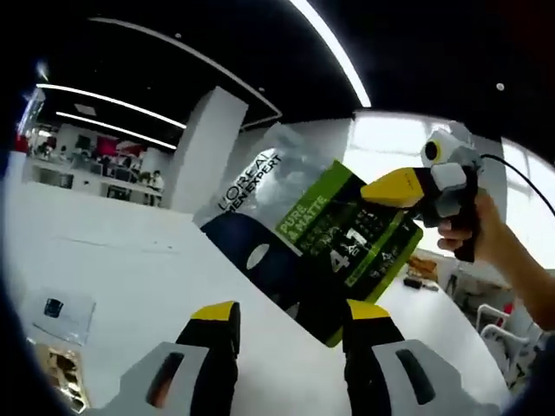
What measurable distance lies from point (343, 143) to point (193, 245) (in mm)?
2523

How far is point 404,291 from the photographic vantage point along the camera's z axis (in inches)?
16.80

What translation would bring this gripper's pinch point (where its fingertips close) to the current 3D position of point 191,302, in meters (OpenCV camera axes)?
(-0.105, 0.044, 0.049)

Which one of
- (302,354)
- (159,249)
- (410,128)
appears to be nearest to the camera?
(302,354)

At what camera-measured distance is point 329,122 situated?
2559mm

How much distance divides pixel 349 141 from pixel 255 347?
105.93 inches

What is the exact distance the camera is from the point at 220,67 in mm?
1786

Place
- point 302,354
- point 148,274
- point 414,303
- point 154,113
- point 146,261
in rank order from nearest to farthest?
point 302,354, point 148,274, point 146,261, point 414,303, point 154,113

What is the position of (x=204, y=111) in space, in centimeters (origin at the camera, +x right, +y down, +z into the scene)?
(-119.0, -156.2, 214.0)

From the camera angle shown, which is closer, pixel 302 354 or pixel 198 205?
pixel 302 354

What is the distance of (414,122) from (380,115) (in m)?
0.53

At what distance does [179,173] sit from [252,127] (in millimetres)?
2076

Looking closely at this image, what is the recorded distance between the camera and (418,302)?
1.110 feet

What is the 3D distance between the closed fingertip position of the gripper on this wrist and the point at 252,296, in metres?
0.14

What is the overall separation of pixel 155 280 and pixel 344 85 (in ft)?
8.91

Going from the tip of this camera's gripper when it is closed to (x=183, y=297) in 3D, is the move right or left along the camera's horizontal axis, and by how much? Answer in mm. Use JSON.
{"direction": "left", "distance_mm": 118}

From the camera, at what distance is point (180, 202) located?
7.431 ft

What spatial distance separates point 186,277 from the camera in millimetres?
228

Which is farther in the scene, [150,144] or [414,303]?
[150,144]

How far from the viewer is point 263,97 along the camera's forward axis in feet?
8.20

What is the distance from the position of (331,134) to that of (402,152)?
109.3 centimetres

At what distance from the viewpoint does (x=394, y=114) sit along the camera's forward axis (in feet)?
6.45

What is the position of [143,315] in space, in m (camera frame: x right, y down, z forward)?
(-0.132, 0.090, 0.114)

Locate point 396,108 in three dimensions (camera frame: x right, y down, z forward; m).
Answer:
(1.558, -1.562, 1.907)

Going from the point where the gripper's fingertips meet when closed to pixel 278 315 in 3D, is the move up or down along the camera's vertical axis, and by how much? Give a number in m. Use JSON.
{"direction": "down", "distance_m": 0.068}

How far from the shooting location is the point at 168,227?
46.3 centimetres

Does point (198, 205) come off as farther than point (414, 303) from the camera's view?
Yes
